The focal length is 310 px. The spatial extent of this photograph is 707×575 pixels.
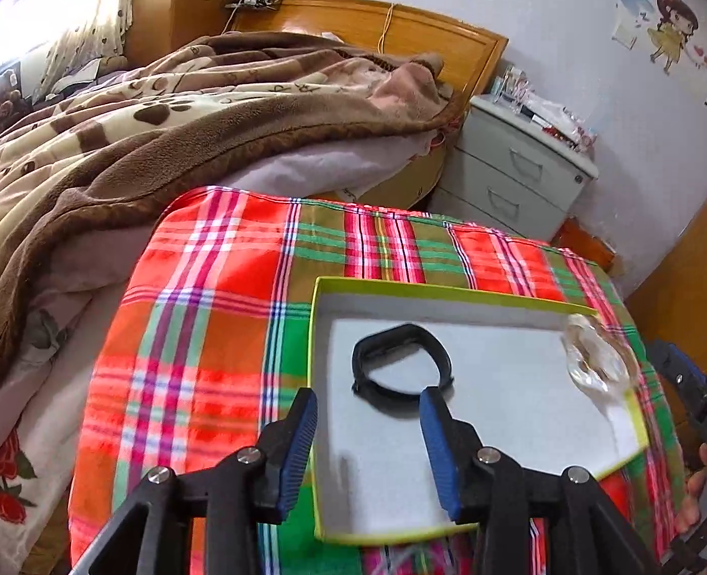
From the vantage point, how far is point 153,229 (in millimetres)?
252

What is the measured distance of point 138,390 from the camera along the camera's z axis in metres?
0.14

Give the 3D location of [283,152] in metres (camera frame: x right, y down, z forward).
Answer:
(-0.099, -0.192, 0.405)

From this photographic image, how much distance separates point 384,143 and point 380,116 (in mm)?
63

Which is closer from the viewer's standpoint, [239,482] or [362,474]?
[239,482]

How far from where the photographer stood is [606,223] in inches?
36.59

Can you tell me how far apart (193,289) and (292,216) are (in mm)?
111

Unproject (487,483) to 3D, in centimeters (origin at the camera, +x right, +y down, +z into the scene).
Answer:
(3.5, 5.0, 6.3)

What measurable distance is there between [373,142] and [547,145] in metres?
0.50

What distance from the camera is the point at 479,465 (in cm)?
6.8

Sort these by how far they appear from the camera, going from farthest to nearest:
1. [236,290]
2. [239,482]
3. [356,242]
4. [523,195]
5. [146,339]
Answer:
[523,195]
[356,242]
[236,290]
[146,339]
[239,482]

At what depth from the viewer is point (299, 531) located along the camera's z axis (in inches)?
4.68

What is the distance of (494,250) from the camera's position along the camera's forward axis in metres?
0.30

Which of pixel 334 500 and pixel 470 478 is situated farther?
pixel 334 500

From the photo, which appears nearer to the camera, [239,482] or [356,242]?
[239,482]

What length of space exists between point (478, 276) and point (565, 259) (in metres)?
0.19

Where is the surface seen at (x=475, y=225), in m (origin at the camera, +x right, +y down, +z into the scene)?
(0.136, -0.072, 0.327)

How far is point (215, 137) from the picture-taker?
1.148 ft

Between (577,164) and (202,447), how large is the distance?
36.32 inches

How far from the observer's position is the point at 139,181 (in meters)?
0.29

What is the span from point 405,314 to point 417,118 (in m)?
0.56

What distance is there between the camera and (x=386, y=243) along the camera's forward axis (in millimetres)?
274

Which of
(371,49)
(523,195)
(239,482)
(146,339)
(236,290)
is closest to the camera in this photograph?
(239,482)
